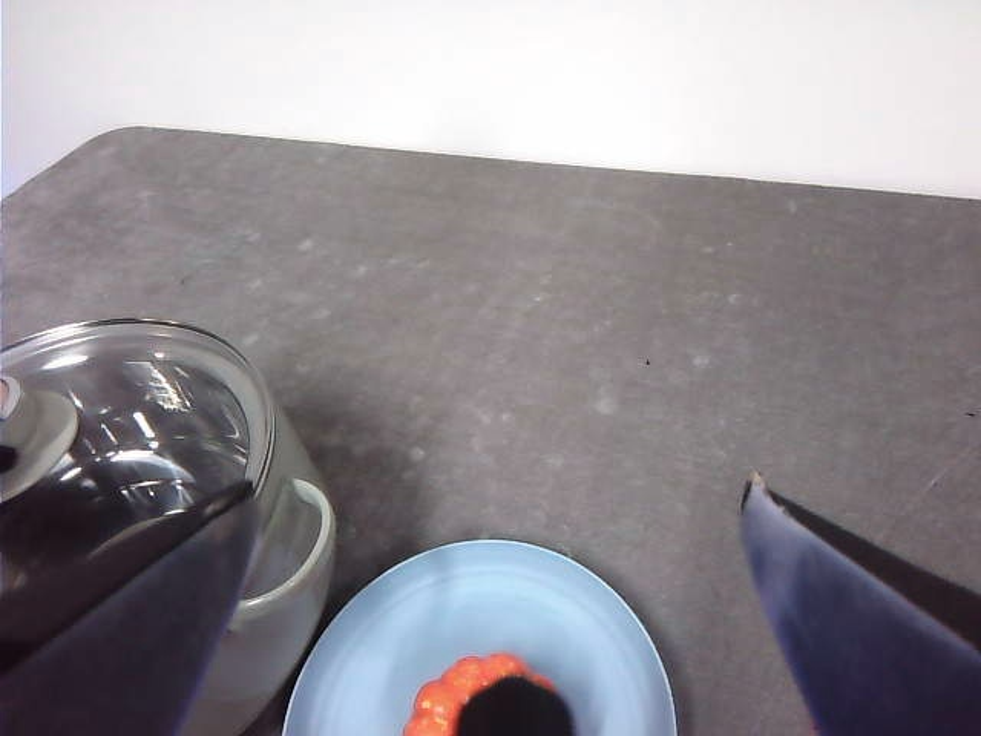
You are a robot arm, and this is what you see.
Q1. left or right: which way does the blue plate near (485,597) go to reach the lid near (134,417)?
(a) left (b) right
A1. a

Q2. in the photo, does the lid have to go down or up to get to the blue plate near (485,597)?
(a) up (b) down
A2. b

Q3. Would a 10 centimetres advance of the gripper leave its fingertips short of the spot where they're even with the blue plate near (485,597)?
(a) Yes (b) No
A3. a

